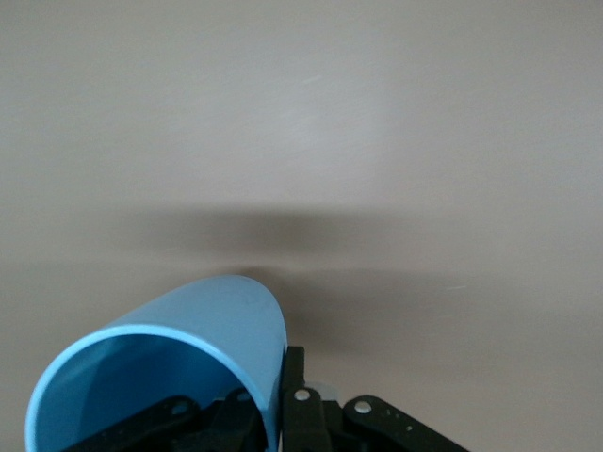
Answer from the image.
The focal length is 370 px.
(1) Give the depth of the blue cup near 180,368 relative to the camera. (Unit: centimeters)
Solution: It's 19.5 cm away.
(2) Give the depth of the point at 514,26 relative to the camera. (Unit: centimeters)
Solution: It's 23.2 cm away.
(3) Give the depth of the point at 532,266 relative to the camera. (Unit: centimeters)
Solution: It's 26.4 cm away.
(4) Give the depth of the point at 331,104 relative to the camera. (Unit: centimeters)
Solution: It's 23.7 cm away.
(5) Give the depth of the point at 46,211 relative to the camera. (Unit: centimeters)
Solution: It's 24.2 cm away.
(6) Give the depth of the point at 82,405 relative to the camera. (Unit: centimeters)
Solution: It's 13.5 cm away.
